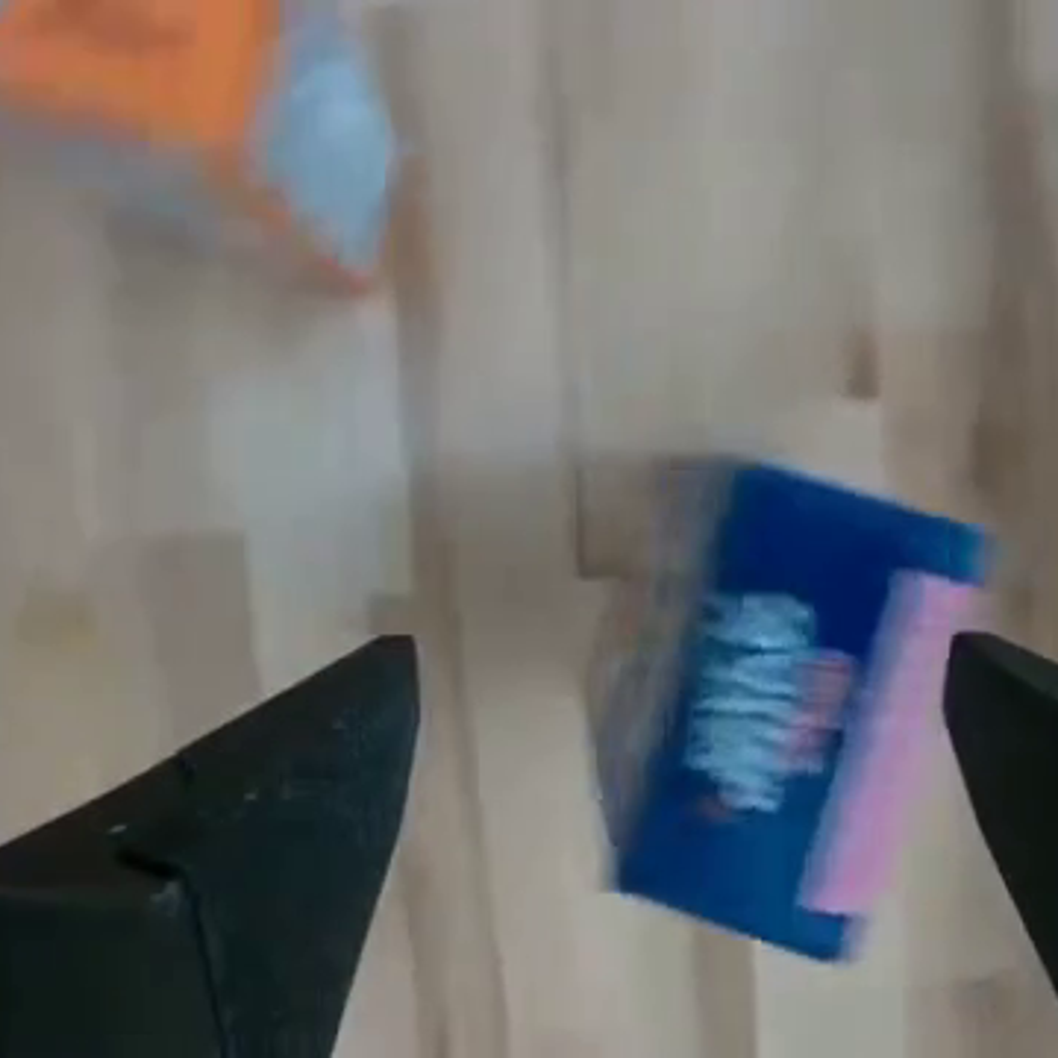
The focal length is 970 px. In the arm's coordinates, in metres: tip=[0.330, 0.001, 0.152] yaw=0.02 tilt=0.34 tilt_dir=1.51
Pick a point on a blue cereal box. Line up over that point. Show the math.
Blue cereal box: at (783, 706)
Going straight down, the gripper lands at: (672, 645)
Error right in the image ≈ 0.016 m
Error up in the image ≈ -0.009 m
Image right, in the arm's axes = (cos(yaw), sin(yaw)) = (cos(0.02), sin(0.02)) = (1.000, 0.020)
Image up, in the arm's axes = (-sin(yaw), cos(yaw)) = (-0.020, 1.000)
Move = error right · image right + error up · image up = 0.016 · (1.000, 0.020) + (-0.009) · (-0.020, 1.000) = (0.016, -0.009) m
Target = tip + move = (0.330, 0.001) + (0.016, -0.009) = (0.346, -0.008) m
Distance to move = √(0.016² + (-0.009)²) = 0.018 m
Lined up already (within 0.02 m)? 0.018 < 0.02, so yes
